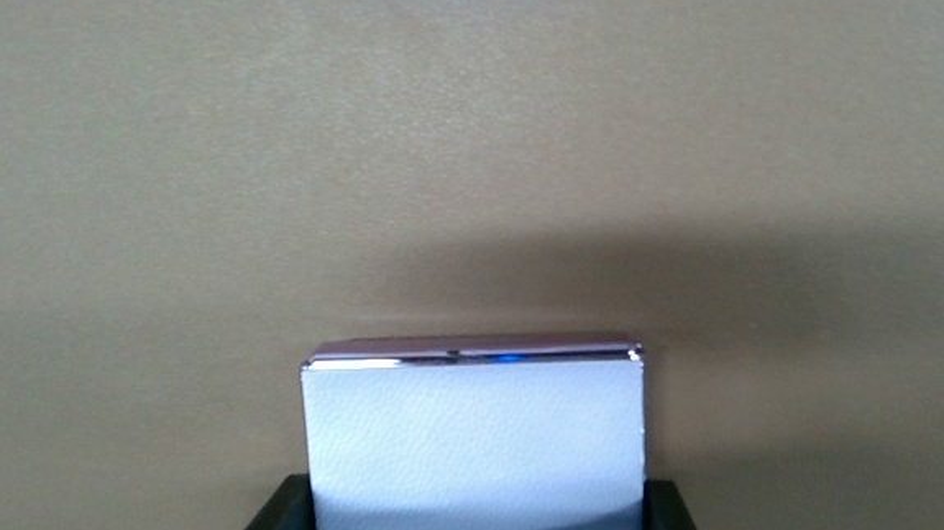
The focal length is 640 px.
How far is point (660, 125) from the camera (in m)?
0.142
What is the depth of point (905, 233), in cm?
14.2
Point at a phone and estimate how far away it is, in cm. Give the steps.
Pixel: (480, 461)
Endpoints: (314, 498), (641, 498)
Apparent size = 641 - 314 = 327 px
Real size ≈ 7.2 cm
Distance = focal length × real size / apparent size = 640 × 7.2 / 327 = 14.1 cm
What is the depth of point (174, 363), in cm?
15.5
